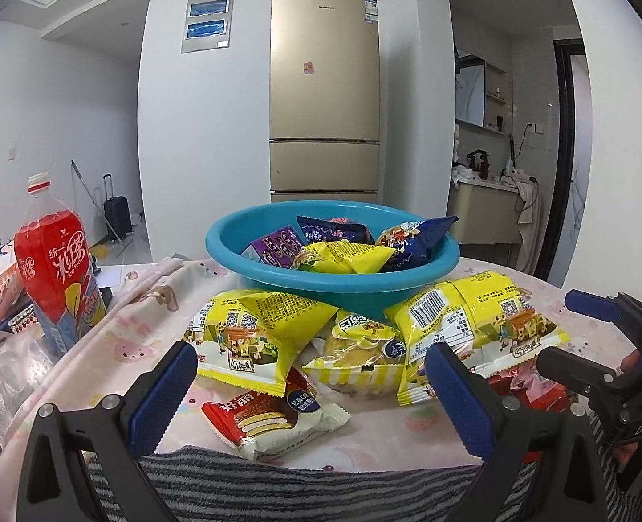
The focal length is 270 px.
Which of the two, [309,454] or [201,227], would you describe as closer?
[309,454]

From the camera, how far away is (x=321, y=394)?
8.32 inches

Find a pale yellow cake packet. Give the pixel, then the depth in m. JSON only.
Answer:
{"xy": [357, 356], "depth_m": 0.204}

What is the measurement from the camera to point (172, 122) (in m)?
1.443

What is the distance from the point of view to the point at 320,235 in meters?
0.409

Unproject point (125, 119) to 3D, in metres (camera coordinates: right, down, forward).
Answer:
(-2.580, -1.899, 2.577)

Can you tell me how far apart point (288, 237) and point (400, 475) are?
1.202ft

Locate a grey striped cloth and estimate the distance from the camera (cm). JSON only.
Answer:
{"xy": [294, 494], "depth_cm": 11.7}

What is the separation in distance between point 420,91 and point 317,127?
63.6 centimetres

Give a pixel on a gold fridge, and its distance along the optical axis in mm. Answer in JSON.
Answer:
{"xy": [326, 97], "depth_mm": 1103}

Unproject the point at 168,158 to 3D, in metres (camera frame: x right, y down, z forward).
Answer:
(-1.017, -0.696, 1.534)

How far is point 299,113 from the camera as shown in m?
1.120

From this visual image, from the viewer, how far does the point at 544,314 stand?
0.342m

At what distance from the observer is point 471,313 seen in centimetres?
17.2

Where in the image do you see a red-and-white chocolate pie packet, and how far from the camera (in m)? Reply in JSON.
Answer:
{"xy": [272, 414], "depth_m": 0.177}

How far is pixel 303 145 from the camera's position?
1.185m

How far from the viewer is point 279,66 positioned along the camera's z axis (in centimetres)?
101.0

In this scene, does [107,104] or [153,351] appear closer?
[153,351]

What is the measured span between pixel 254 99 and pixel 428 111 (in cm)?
105.9

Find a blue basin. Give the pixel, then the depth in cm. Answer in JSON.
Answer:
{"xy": [268, 276], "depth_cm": 23.6}

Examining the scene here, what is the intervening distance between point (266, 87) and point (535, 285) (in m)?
1.741

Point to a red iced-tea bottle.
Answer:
(56,271)

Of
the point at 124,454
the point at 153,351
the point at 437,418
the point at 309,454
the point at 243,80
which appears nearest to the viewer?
the point at 124,454
